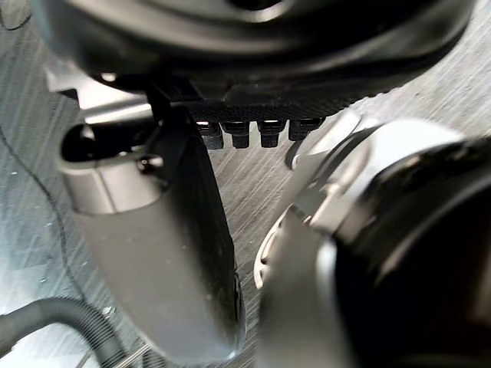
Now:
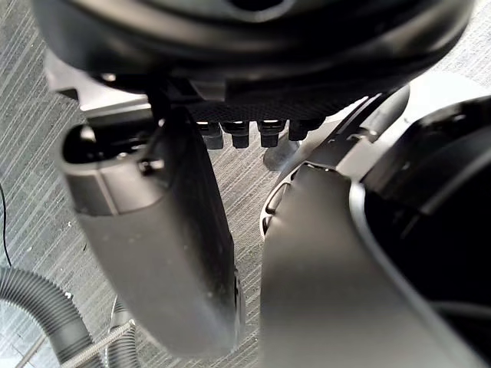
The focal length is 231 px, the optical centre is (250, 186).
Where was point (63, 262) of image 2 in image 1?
hidden
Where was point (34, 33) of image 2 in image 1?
hidden
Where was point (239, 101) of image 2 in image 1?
on the gripper
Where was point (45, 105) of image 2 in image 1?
hidden
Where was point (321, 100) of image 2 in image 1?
on the gripper
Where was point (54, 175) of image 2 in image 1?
hidden
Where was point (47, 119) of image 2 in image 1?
hidden
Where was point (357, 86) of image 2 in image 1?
on the gripper
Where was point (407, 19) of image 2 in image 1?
on the gripper
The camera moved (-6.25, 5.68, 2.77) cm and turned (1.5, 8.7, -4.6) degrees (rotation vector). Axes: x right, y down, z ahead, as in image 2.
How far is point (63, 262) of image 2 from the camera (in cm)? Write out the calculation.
In image 1: hidden, so can't triangulate
Estimated depth ≈ 72.7 cm
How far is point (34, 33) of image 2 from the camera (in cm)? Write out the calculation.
In image 1: hidden, so can't triangulate
Estimated depth ≈ 61.5 cm
